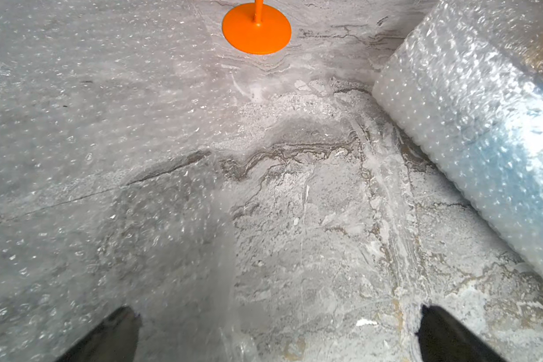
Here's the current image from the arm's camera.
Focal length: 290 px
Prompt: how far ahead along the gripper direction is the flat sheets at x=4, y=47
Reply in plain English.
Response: The approach depth from the fingertips to the flat sheets at x=4, y=47 is about 8.5 in.

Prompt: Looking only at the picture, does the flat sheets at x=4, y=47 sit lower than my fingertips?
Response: No.

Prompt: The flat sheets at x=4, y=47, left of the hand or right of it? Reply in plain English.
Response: In this image, the flat sheets at x=4, y=47 sits on the gripper's left.

